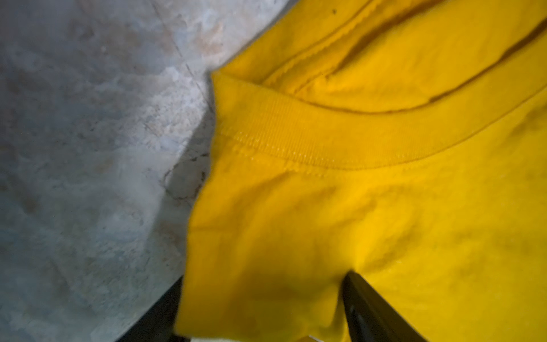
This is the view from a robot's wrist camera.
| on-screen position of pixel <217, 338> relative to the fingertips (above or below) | below |
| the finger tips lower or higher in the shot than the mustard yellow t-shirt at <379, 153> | lower |
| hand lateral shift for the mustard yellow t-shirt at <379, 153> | 4.5 cm right |
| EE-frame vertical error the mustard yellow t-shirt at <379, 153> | 5.8 cm up |
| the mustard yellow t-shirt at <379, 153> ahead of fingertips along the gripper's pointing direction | 1.2 cm |
